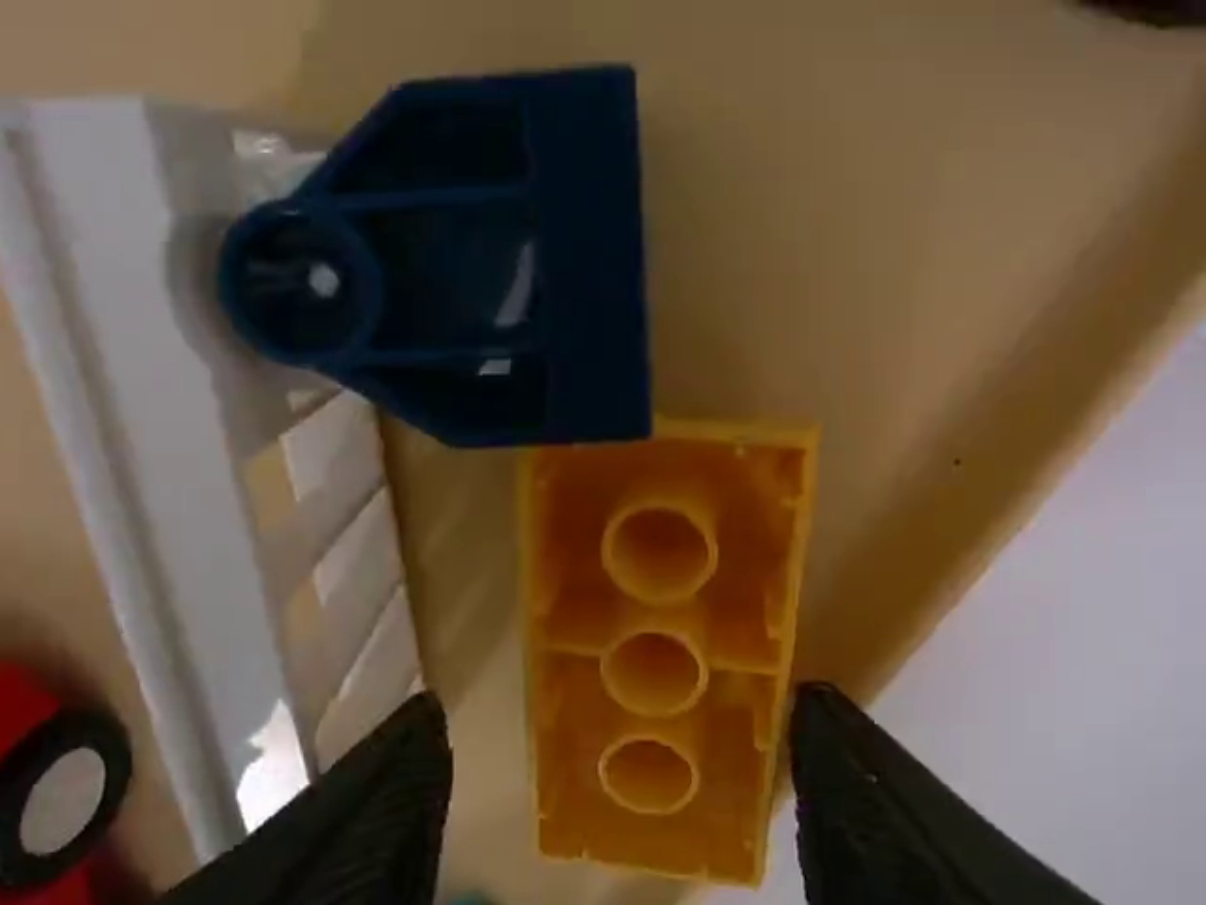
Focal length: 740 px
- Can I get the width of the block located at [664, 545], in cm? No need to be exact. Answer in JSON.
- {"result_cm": 3}
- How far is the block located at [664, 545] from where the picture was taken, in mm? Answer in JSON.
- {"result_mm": 88}
